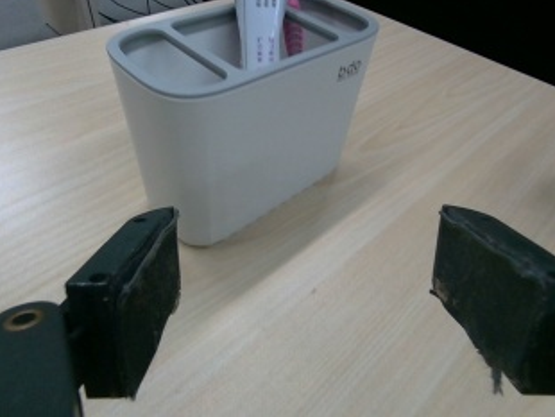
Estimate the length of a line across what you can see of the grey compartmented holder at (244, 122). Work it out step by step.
Physical span ~ 14.2 cm
Edges: (134, 149), (367, 60)
Span in pixels = sqrt((367 - 134)**2 + (149 - 60)**2) = 249 px
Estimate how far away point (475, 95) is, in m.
0.415
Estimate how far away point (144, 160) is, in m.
0.211
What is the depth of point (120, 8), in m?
1.880
